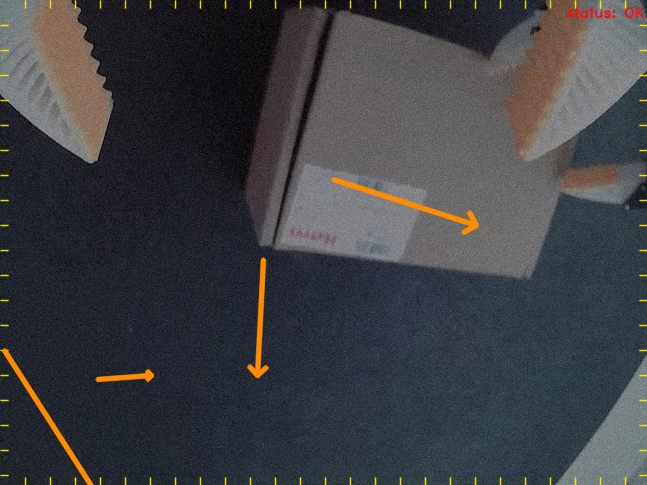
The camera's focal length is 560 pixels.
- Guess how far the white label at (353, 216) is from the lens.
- 29.3cm.
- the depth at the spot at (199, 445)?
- 46.1cm.
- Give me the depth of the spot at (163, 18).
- 31.2cm.
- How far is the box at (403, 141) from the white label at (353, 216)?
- 4.7cm.
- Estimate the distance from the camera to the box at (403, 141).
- 28.3cm.
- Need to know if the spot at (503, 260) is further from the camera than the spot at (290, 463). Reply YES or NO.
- NO.
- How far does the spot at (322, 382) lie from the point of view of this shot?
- 45.8cm.
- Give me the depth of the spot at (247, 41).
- 33.0cm.
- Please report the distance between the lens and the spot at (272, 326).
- 42.3cm.
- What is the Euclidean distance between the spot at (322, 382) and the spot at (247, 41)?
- 28.2cm.
